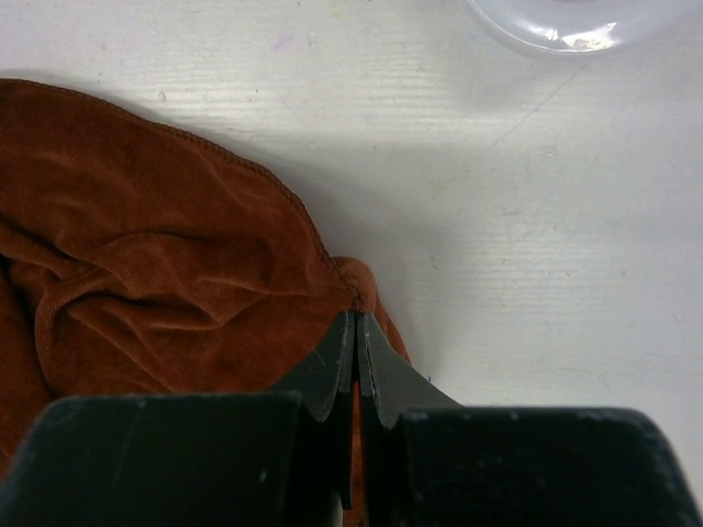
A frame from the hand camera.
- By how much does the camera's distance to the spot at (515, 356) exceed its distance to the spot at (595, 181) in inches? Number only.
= 1.4
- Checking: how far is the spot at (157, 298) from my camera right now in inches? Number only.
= 10.2
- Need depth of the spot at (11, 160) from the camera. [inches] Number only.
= 9.7
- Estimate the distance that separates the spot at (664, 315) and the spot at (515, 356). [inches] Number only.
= 3.2
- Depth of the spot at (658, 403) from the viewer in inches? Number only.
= 9.8
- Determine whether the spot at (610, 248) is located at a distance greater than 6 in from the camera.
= Yep.
